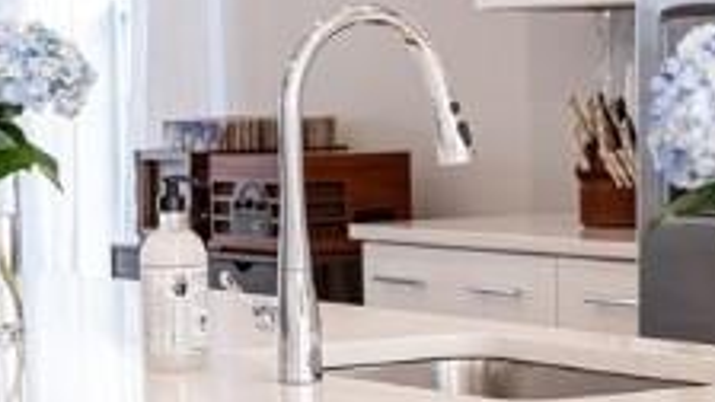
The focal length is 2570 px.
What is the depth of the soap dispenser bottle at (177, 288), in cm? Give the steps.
Endpoints: (173, 185), (173, 370)
Physical size ≈ 21.2 cm
Apparent size = 370 - 185 = 185 px
Distance = focal length * physical size / apparent size = 2570 * 21.2 / 185 = 294.5 cm
